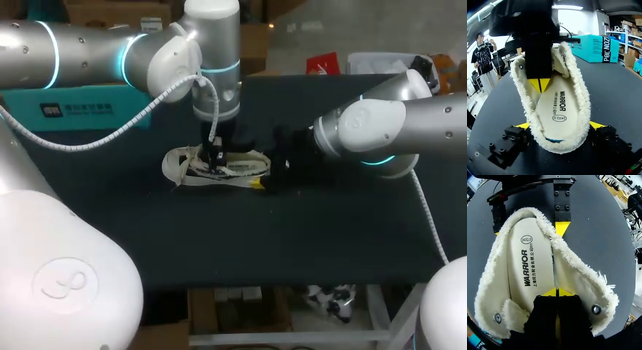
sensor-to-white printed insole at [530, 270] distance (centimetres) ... 9.7
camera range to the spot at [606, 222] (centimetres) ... 13.0
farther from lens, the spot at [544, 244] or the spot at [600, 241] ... spot at [600, 241]
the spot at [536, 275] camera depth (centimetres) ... 9.8
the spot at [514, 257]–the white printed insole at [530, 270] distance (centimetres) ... 2.7
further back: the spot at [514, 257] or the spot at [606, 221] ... spot at [606, 221]
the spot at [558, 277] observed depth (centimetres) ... 10.3
